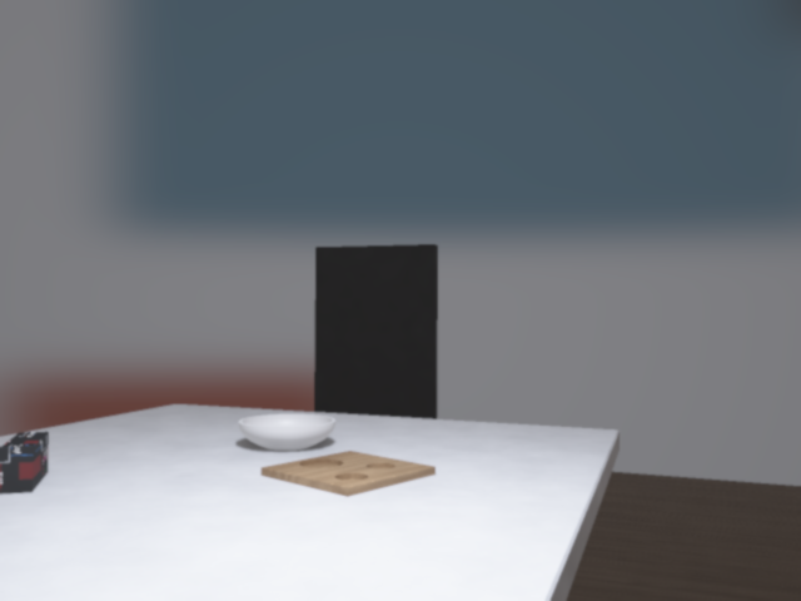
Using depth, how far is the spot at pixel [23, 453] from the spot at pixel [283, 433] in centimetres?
26.5
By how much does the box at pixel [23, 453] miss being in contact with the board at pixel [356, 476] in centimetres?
19.8
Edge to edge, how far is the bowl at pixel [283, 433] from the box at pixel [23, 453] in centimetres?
20.3
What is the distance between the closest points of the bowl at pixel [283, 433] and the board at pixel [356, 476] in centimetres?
4.9
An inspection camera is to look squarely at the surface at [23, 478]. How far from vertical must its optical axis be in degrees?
90
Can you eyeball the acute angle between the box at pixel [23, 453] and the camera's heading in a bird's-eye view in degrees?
17
